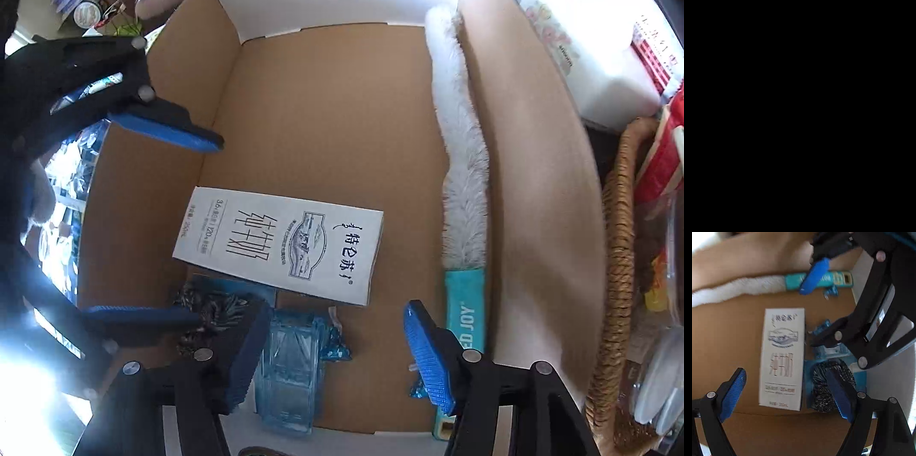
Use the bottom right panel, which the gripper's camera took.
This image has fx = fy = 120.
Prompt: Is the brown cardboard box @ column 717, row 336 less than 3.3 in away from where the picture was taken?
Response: No.

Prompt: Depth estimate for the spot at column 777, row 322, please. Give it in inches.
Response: It's roughly 5.7 in from the lens.

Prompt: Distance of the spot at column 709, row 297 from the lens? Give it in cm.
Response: Its depth is about 15.8 cm.

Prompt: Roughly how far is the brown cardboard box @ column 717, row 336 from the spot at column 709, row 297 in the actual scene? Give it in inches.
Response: 3.0 in

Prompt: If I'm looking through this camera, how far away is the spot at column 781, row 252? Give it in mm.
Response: Approximately 138 mm.

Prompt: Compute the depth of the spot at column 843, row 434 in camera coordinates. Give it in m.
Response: About 0.110 m from the camera.

